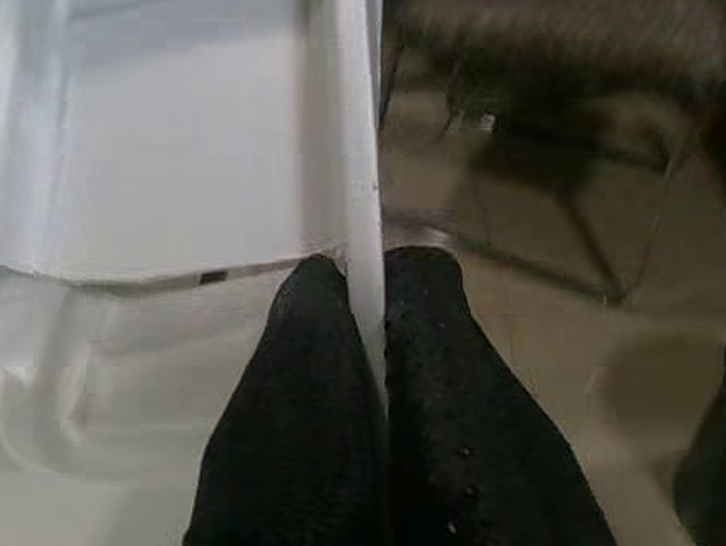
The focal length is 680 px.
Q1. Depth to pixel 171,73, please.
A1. Approx. 15.4 centimeters

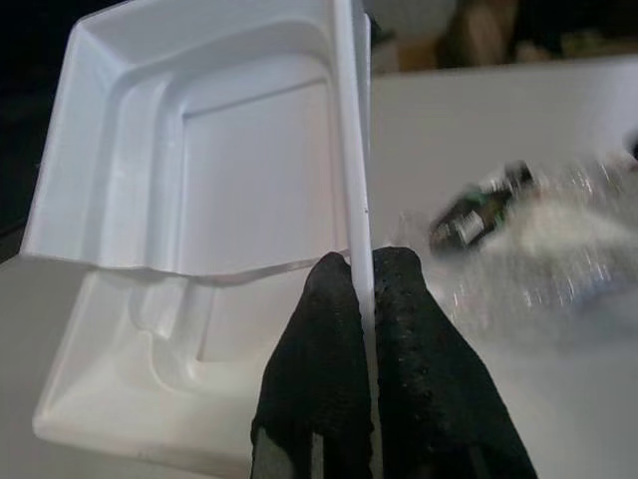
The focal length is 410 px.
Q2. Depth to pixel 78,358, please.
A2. Approx. 15.9 centimeters

